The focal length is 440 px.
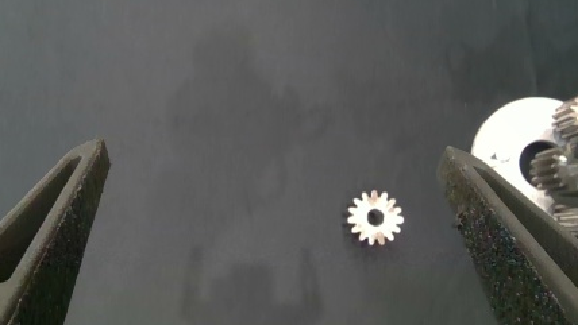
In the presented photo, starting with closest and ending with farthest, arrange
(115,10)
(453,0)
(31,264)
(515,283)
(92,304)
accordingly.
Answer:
(31,264), (515,283), (92,304), (115,10), (453,0)

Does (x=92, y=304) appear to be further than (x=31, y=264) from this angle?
Yes

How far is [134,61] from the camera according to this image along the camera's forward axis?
1.485ft

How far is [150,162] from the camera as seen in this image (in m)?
0.434

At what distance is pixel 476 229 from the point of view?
11.3 centimetres

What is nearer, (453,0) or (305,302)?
(305,302)

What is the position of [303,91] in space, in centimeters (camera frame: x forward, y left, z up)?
(46.4, -1.3, 7.5)

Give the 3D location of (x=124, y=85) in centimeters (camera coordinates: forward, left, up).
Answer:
(44.6, 17.3, 8.1)

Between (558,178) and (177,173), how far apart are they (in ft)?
1.188

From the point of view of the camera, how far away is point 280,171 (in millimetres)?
445

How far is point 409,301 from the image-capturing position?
1.412 feet

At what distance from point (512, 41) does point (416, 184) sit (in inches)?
7.51

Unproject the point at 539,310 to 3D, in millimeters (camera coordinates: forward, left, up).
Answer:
(87, -47, -28)

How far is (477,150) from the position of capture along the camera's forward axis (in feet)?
1.512

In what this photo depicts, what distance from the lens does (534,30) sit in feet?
1.641

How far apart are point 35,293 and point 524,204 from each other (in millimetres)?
104

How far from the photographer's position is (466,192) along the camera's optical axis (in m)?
0.117

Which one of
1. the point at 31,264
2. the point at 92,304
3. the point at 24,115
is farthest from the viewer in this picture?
the point at 24,115

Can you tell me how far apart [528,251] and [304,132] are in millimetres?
368

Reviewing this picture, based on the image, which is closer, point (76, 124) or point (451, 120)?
point (76, 124)

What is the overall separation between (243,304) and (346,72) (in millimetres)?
259

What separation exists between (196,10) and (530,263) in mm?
449

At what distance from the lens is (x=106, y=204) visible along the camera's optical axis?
16.57 inches
